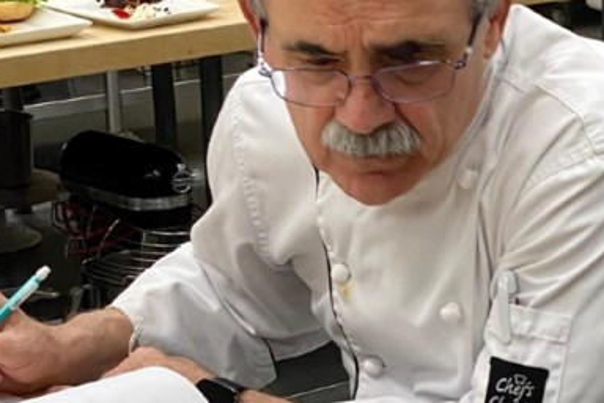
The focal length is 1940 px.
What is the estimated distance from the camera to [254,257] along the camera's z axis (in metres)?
2.29

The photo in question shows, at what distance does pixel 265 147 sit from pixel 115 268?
2.35 meters

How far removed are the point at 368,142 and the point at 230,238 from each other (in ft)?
1.41

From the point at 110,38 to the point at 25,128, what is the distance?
2370mm

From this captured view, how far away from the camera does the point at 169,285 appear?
7.53 ft

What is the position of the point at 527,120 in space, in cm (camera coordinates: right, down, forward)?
(22, -8, 193)

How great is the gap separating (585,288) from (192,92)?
18.1 feet

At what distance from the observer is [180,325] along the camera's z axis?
7.54 ft

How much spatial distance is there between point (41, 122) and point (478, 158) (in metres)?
5.39

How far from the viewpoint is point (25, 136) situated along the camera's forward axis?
234 inches

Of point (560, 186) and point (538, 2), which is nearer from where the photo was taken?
point (560, 186)

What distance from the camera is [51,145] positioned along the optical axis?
6.88m

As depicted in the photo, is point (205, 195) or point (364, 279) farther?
point (205, 195)

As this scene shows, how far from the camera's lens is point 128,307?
7.48ft

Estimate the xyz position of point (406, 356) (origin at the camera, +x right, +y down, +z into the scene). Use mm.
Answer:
(111, 165, 2068)

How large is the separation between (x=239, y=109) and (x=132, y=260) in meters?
2.33

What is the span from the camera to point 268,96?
2.19m

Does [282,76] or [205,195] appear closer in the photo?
[282,76]

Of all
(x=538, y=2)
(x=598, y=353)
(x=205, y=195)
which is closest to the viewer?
(x=598, y=353)

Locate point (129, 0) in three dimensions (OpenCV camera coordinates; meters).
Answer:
(-0.33, -0.39, 3.80)

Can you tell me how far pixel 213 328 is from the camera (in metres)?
2.32

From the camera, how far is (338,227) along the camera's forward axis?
2.09 metres

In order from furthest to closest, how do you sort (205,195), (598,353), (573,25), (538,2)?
(573,25) > (205,195) > (538,2) > (598,353)
